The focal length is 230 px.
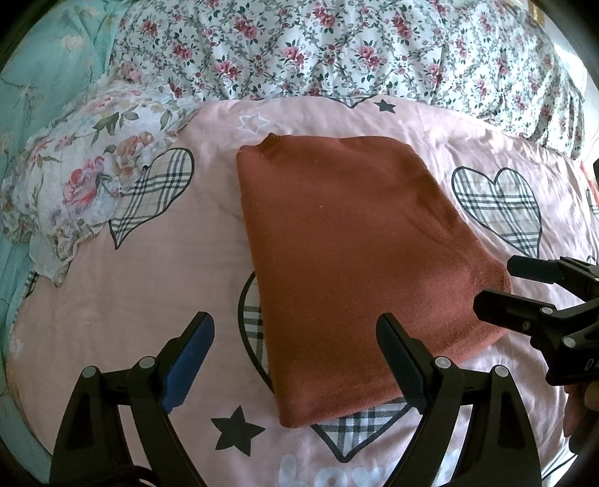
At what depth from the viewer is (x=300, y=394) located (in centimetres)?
14.0

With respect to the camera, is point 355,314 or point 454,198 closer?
point 355,314

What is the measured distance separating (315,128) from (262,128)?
9.0cm

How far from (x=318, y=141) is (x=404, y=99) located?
287 mm

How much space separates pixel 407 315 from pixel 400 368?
0.304 ft

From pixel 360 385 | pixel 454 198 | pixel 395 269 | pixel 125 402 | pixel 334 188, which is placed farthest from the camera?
pixel 454 198

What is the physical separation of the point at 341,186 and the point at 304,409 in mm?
212

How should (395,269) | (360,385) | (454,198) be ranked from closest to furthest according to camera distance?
(360,385)
(395,269)
(454,198)

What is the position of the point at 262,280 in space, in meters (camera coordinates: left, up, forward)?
(0.025, -0.022, 0.175)

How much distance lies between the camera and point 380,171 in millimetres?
246

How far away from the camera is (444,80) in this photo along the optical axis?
0.307m

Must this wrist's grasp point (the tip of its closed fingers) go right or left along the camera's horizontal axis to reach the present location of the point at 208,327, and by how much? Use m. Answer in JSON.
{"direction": "left", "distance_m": 0.041}

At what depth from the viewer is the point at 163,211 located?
0.289 meters

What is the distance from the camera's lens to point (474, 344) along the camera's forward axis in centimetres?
14.6

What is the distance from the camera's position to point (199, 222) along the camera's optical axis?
273 mm

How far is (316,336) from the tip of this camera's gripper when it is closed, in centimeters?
3.8

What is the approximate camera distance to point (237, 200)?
0.935 feet

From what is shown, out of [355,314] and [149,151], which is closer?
[355,314]

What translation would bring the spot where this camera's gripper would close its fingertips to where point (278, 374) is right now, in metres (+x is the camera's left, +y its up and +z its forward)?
(0.012, -0.053, 0.017)

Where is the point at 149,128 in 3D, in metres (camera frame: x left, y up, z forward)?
(0.287, 0.241, 0.338)

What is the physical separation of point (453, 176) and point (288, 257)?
1.041ft

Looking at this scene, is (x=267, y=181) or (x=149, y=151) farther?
(x=149, y=151)

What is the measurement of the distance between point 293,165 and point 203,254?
148 mm

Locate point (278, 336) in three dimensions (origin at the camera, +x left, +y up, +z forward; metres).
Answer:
(0.012, -0.061, 0.156)

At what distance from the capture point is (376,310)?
162 millimetres

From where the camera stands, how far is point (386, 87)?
365 millimetres

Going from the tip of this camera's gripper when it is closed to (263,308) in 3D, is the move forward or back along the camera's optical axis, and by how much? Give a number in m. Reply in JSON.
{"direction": "forward", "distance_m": 0.036}
